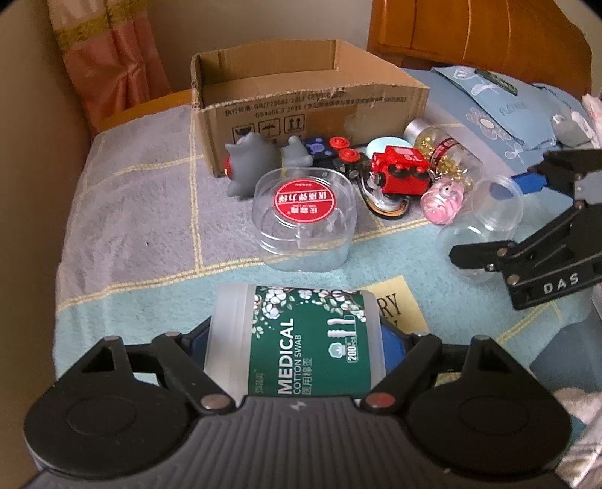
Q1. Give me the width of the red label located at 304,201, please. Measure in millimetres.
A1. 44 millimetres or so.

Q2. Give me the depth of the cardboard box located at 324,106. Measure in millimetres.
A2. Depth: 239 millimetres.

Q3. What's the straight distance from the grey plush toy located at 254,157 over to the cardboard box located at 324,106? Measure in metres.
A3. They're about 0.088 metres apart.

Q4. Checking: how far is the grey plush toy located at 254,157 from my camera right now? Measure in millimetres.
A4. It's 218 millimetres away.

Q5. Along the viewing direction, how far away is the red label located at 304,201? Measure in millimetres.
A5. Somewhere near 196 millimetres.

